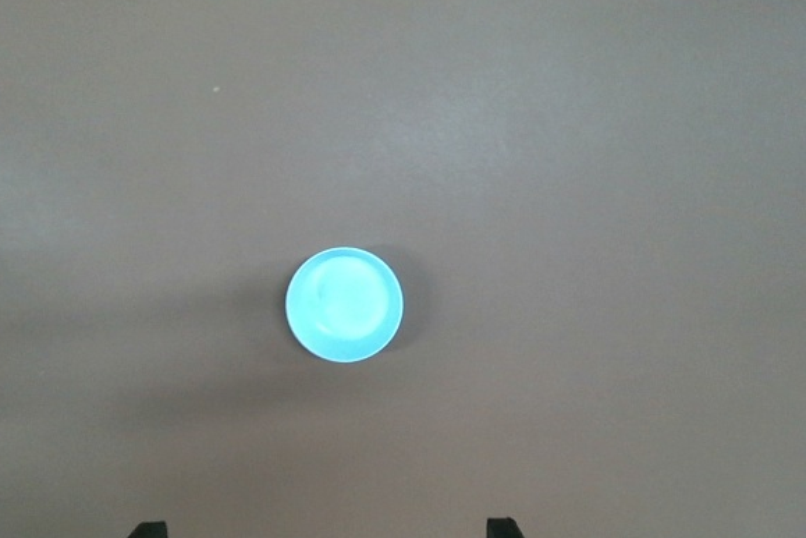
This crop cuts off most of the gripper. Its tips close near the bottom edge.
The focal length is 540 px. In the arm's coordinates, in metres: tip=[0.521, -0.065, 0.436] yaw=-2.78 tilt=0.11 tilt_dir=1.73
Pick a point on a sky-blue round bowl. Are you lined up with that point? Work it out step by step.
Sky-blue round bowl: pixel (345, 303)
Going straight down, the gripper lands at: (358, 300)
Error right in the image ≈ -0.014 m
Error up in the image ≈ -0.003 m
Image right, in the arm's axes = (cos(yaw), sin(yaw)) = (cos(-2.78), sin(-2.78)) = (-0.935, -0.354)
Image up, in the arm's axes = (-sin(yaw), cos(yaw)) = (0.354, -0.935)
Move = error right * image right + error up * image up = -0.014 * (-0.935, -0.354) + (-0.003) * (0.354, -0.935) = (0.012, 0.008) m
New position = tip + move = (0.521, -0.065) + (0.012, 0.008) = (0.533, -0.057) m
Distance to move = sqrt(0.012^2 + 0.008^2) = 0.014 m
Lined up (within 0.02 m)? 0.014 < 0.02, so yes
